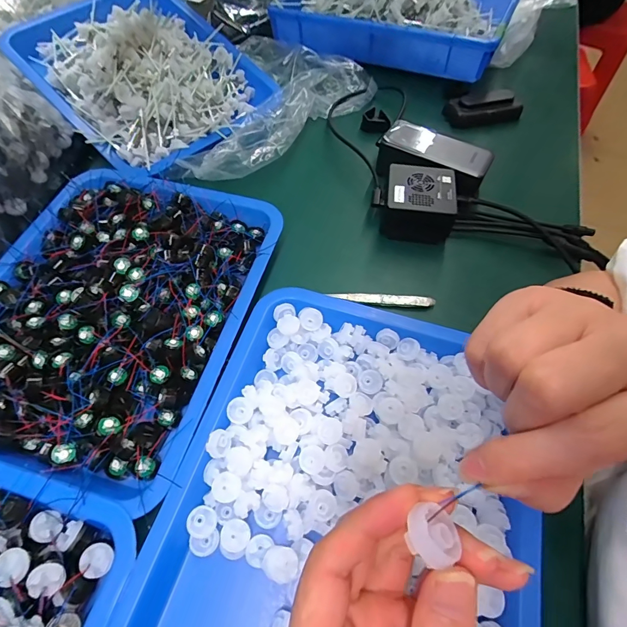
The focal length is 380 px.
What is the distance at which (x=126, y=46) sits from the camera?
0.47 metres

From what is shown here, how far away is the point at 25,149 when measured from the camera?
0.41 m

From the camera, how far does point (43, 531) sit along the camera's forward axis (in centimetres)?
26.6

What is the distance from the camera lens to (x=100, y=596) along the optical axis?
0.818 feet

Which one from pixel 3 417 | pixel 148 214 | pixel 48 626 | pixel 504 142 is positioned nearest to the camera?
pixel 48 626

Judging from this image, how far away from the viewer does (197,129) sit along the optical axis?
473 mm

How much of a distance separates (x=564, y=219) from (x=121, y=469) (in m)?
0.72

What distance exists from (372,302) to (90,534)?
0.30 m

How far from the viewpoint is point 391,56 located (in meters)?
0.58

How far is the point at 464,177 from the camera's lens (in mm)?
431

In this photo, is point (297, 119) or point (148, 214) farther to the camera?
point (297, 119)

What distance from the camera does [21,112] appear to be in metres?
0.42

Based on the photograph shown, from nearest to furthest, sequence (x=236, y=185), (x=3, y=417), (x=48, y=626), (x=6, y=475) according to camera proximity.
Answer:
(x=48, y=626)
(x=6, y=475)
(x=3, y=417)
(x=236, y=185)

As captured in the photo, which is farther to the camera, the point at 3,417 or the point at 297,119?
the point at 297,119

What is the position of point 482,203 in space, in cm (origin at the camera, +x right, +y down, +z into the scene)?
(19.8, -13.0, 44.0)

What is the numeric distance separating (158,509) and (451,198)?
39.6 cm

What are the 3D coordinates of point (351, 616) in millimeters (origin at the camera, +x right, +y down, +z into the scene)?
(15, 117, 145)

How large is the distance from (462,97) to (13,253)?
606 mm

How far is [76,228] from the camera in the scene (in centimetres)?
39.5

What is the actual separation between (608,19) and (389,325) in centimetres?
214.9

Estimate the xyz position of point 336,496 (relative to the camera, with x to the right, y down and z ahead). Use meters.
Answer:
(0.018, 0.139, 0.284)

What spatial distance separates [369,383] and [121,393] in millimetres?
211
